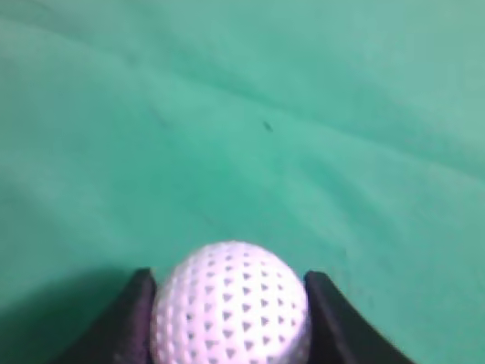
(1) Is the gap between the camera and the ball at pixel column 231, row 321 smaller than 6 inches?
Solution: Yes
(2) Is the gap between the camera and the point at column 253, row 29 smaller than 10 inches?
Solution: Yes
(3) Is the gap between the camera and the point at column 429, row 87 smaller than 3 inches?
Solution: No
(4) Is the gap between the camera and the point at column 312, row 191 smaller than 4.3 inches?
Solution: No
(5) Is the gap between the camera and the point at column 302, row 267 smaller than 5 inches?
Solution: No
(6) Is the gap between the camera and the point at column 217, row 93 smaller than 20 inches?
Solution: Yes
